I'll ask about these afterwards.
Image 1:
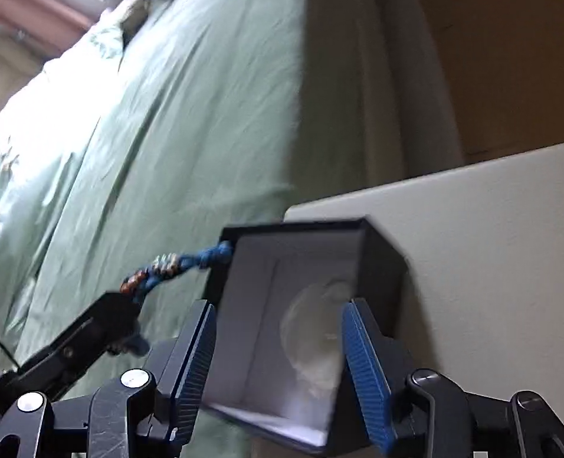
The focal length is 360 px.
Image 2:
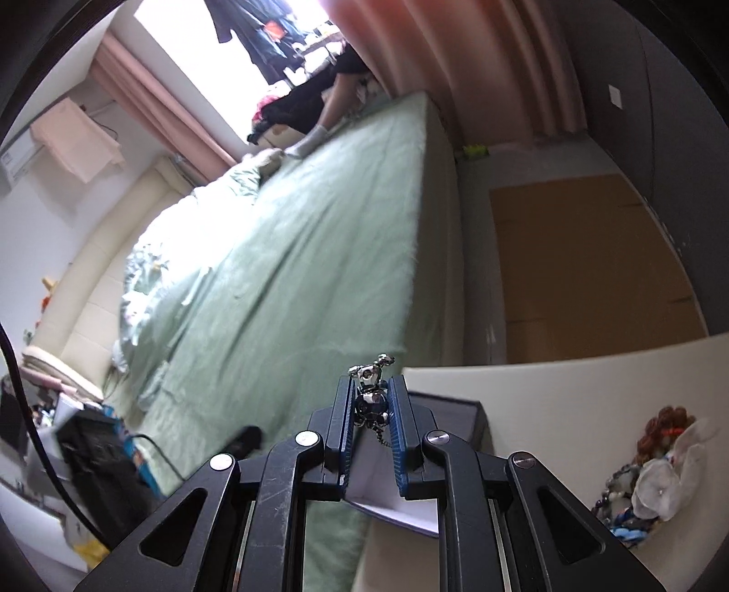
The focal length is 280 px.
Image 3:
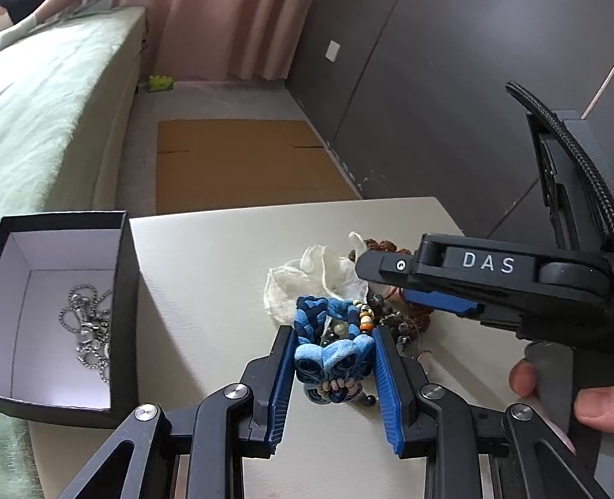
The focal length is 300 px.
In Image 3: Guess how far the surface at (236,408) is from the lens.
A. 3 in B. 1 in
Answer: A.
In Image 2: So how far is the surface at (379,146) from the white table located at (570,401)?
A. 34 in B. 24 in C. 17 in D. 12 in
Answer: A.
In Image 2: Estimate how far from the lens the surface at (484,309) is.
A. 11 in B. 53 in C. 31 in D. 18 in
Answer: C.
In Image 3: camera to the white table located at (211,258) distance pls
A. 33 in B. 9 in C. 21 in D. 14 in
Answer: B.
